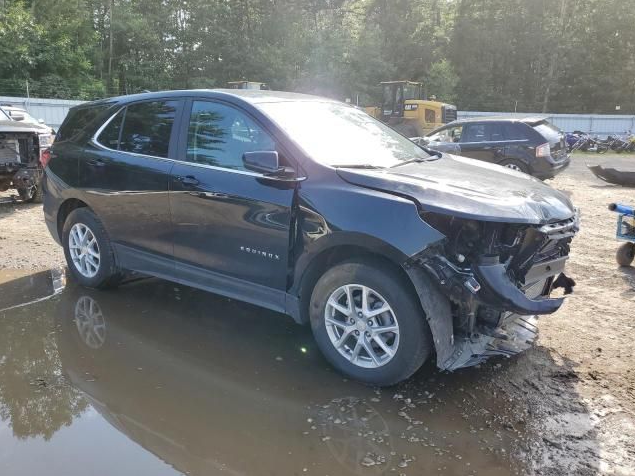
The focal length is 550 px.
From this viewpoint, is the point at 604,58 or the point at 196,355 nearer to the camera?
the point at 196,355

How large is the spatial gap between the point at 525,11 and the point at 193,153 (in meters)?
47.0

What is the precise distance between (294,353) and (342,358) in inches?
21.9

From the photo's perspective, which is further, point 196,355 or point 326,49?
point 326,49

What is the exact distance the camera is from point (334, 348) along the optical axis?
12.0ft

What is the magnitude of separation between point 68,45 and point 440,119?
72.1 ft

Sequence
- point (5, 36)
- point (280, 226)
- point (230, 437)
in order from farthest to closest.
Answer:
point (5, 36) → point (280, 226) → point (230, 437)

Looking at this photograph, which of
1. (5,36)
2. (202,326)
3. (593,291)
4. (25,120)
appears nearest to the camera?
(202,326)

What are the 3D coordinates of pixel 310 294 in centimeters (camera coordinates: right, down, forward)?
(-5, 38, 378)

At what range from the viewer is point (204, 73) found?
3669 centimetres

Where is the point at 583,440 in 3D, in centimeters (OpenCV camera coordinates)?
(144, 110, 301)

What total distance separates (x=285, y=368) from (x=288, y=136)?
1.62 metres

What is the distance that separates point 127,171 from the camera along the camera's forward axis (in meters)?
4.82

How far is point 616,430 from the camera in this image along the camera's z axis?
3.12 metres

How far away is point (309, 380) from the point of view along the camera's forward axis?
366 cm

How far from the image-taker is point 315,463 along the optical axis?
2846 millimetres

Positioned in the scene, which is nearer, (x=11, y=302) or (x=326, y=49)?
(x=11, y=302)

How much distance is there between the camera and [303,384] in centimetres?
361

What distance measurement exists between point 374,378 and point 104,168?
3.15m

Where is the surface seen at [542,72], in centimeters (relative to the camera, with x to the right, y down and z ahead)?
(1805, -1328, 4452)

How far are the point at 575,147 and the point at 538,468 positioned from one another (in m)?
28.3

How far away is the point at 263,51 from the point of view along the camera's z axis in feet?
115

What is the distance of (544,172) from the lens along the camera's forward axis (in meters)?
12.2
